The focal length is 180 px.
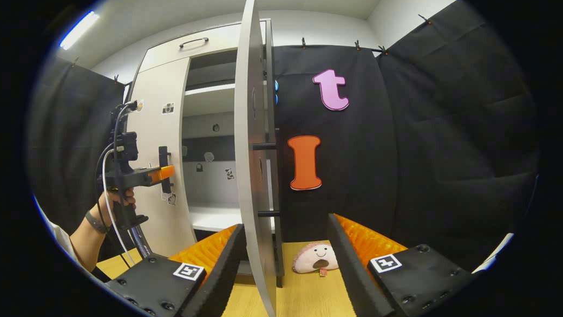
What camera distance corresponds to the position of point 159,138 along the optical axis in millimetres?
427

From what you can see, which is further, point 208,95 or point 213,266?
point 208,95

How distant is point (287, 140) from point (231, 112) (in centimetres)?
33.4

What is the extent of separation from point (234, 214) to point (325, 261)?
428 mm

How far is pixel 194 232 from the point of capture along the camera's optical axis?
0.47 metres

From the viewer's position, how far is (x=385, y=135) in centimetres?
87.8

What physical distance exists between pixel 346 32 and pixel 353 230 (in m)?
2.20

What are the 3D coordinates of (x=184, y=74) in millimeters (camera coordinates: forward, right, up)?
(426, -308, 298)

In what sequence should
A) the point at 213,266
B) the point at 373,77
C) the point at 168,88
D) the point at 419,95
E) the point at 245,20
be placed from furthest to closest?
the point at 373,77, the point at 419,95, the point at 168,88, the point at 245,20, the point at 213,266

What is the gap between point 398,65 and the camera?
80.1cm

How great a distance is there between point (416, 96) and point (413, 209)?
0.75m

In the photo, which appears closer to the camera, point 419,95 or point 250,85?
point 250,85

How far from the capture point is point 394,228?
848 mm

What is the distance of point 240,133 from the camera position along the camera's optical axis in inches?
7.25

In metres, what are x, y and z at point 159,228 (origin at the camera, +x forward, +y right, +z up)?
(0.436, -0.410, -0.279)

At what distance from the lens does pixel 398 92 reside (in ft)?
2.78

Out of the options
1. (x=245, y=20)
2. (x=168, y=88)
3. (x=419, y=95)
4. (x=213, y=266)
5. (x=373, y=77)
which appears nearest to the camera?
(x=213, y=266)

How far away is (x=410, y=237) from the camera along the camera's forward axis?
72.1cm

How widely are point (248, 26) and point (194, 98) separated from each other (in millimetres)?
375

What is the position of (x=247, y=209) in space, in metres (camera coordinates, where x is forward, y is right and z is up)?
(0.187, -0.038, -0.066)

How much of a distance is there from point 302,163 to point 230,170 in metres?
0.38

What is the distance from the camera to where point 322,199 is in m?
0.91

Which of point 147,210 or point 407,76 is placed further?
point 407,76
